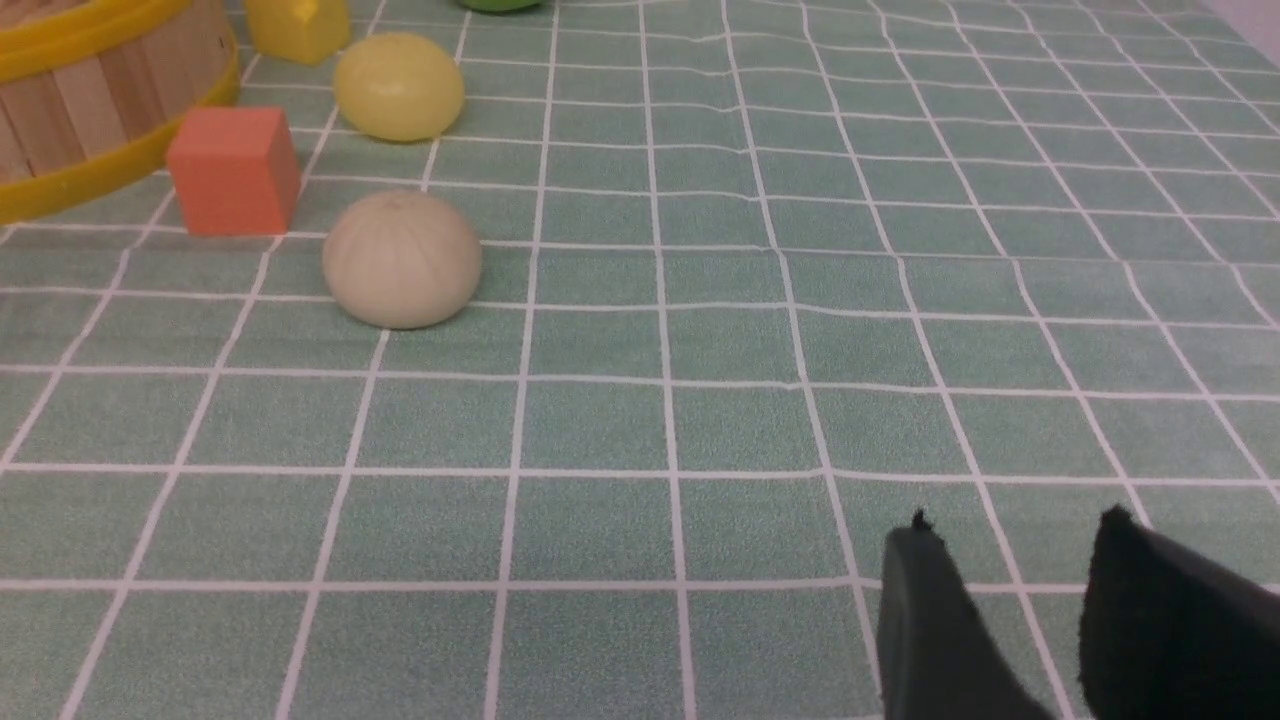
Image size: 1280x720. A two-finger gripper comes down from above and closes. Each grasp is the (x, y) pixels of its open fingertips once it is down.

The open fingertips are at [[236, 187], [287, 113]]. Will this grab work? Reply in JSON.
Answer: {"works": false, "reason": "finger_hits_object"}

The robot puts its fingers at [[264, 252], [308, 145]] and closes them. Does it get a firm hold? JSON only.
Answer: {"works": true}

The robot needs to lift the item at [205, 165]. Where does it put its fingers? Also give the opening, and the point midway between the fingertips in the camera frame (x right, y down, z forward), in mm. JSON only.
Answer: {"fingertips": [[170, 195], [321, 193]], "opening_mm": 56, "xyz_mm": [-162, -71, 357]}

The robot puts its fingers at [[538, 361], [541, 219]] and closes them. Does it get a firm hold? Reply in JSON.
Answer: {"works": false, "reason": "misses"}

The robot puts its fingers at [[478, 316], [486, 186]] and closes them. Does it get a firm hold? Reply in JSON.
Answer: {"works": false, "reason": "slips"}

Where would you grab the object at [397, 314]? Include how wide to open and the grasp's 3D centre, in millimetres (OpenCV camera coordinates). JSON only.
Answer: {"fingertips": [[312, 263], [508, 278]], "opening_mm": 71, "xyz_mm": [-90, -38, 327]}

